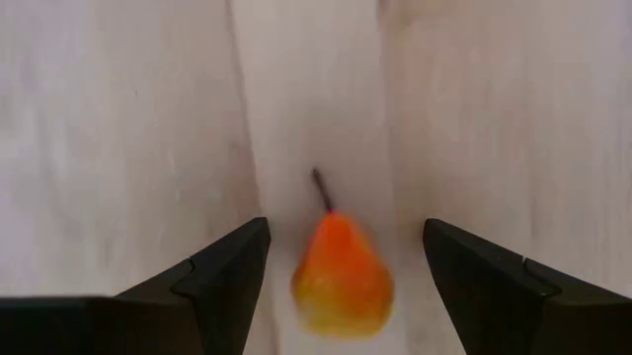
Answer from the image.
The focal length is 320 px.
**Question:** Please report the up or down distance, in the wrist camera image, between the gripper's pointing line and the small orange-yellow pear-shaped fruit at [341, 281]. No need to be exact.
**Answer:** down 4mm

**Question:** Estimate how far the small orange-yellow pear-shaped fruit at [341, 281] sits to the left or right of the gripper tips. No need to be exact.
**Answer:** left 3mm

